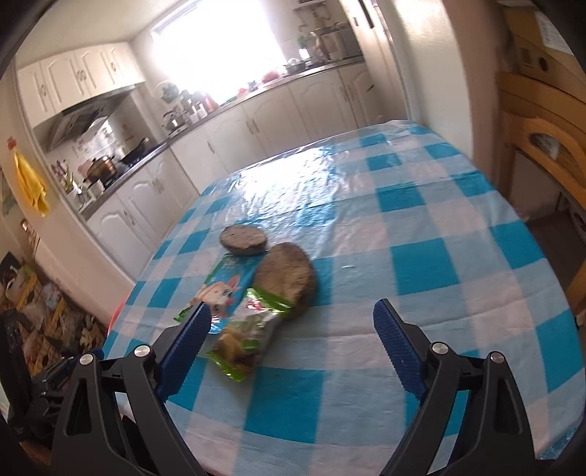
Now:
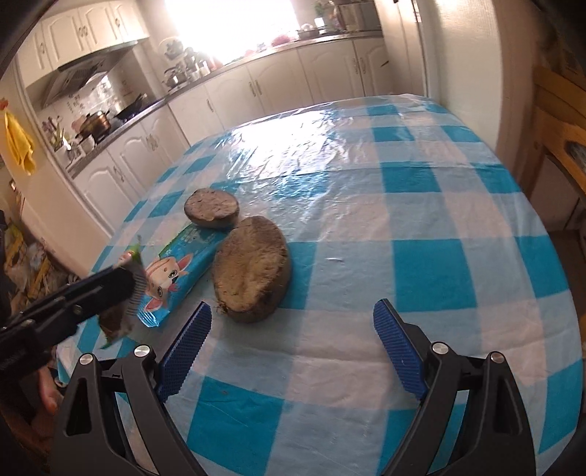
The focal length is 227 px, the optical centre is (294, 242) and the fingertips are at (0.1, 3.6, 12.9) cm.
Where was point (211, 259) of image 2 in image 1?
[253, 277]
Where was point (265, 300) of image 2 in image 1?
[301, 300]
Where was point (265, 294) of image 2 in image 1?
[301, 295]
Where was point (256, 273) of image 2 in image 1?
[291, 282]
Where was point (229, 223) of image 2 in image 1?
[261, 249]
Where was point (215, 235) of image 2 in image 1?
[252, 259]
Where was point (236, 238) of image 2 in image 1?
[270, 261]
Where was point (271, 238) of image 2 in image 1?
[299, 257]
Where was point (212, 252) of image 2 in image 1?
[254, 272]
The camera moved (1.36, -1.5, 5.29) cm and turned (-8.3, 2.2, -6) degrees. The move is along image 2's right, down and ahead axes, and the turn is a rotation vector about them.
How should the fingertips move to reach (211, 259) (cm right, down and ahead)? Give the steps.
Match in image 1: (253, 277)
Lens distortion: too large to triangulate
Estimated depth ≈ 18.5 cm
Right of the camera ≈ -7.2 cm
Down from the camera ≈ 1.4 cm
Offset = (right, down, depth) - fingertips = (-7.2, 1.4, 18.5) - (0.1, 3.6, 12.9) = (-7.3, -2.2, 5.6) cm
Is that point where the fingertips would close? no
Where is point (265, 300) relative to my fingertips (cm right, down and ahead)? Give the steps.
Match in image 1: (301, 300)
Lens distortion: small
Without the rotation = (301, 300) rotated by (8.3, -2.2, 6) degrees = (288, 266)
Parallax in y = 266 - 300 = -34 px
Pixels from centre = 266 - 242 = 24 px
Depth = (focal length × move down - pixels from centre × move ahead) / parallax = (227 × (-1.5) - 24 × 5.29) / (-34) = (-340.5 - 126.96) / (-34) = -467.46 / (-34) = 13.7 cm
Right of the camera = (x - centre x) × depth / focal length = (265 - 294) × 13.7 / 227 = -1.8 cm
Down from the camera = (y - centre y) × depth / focal length = (300 - 242) × 13.7 / 227 = 3.5 cm
Offset = (right, down, depth) - fingertips = (-1.8, 3.5, 13.7) - (0.1, 3.6, 12.9) = (-1.9, -0.1, 0.8) cm
Is that point where the fingertips would close? maybe
